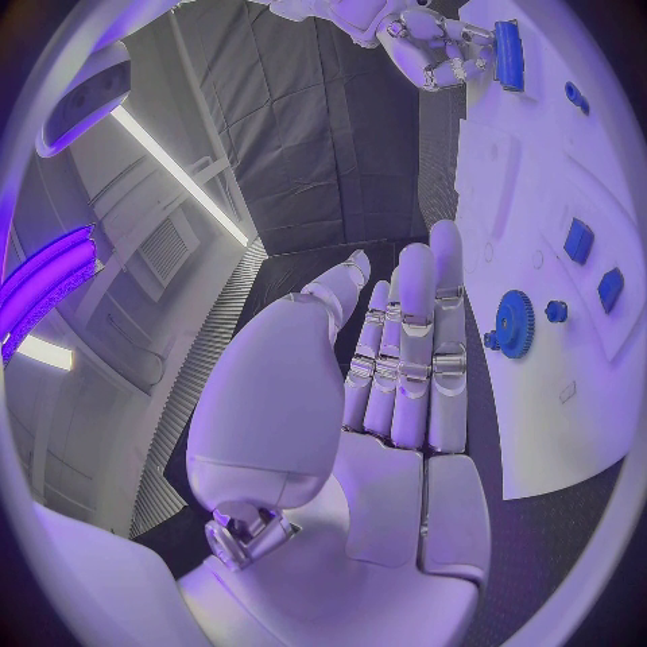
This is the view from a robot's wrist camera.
The spot at pixel x=337, y=189 lies at roughly 1.054 m from the camera.
The spot at pixel x=489, y=384 lies at roughly 0.199 m from the camera.
The spot at pixel x=475, y=322 lies at roughly 0.250 m from the camera.
The spot at pixel x=392, y=131 lies at roughly 0.753 m from the camera.
